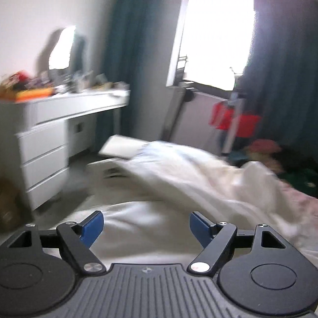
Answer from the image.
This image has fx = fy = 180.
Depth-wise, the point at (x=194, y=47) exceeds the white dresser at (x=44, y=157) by 0.7 metres.
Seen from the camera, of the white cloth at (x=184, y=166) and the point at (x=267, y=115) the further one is the point at (x=267, y=115).
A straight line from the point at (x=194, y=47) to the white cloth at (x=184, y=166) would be 1.6 metres long.
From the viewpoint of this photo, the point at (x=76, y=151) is 1.8 metres away.
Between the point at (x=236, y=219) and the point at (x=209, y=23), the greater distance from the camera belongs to the point at (x=209, y=23).
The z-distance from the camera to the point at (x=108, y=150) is 1.2 metres.
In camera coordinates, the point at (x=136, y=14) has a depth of 1.4 metres.
